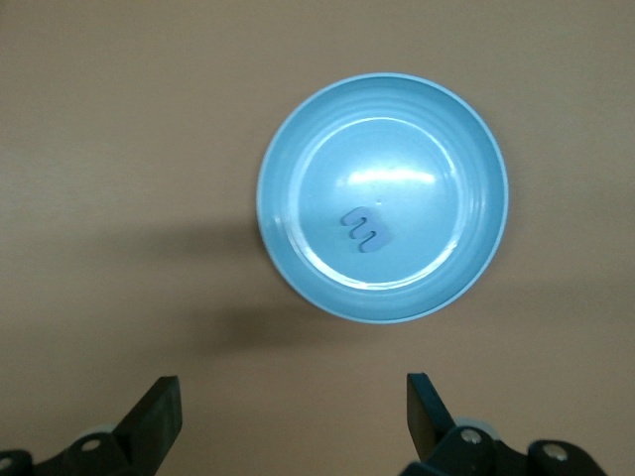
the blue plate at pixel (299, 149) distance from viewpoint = 31 cm.
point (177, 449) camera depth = 36 cm.
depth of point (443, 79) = 31 cm.
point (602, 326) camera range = 33 cm.
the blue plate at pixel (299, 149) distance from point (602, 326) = 30 cm.
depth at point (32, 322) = 35 cm.
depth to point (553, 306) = 33 cm.
